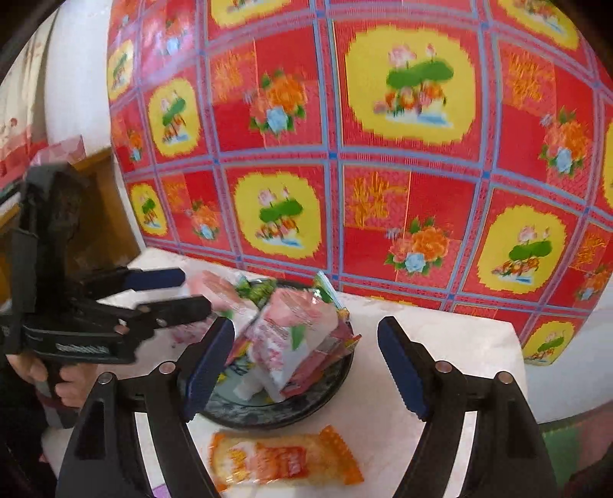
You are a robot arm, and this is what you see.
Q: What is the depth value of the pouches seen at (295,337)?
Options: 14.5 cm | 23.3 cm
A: 14.5 cm
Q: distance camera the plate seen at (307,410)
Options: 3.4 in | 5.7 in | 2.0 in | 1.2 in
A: 5.7 in
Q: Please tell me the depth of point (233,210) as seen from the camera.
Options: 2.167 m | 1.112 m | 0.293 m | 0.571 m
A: 0.293 m
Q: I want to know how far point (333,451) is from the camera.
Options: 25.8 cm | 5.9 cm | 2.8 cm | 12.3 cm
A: 12.3 cm
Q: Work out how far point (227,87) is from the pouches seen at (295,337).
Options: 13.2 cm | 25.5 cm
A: 25.5 cm
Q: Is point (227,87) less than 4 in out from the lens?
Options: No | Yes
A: No
